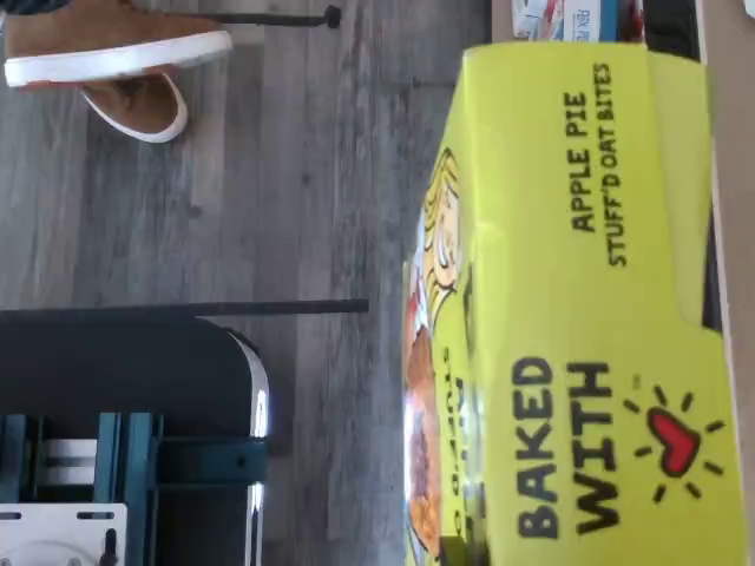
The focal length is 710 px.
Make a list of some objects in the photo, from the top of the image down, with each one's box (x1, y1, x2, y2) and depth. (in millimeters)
1. brown shoe: [5, 0, 231, 87], 945 mm
2. brown shoe: [81, 75, 188, 143], 1055 mm

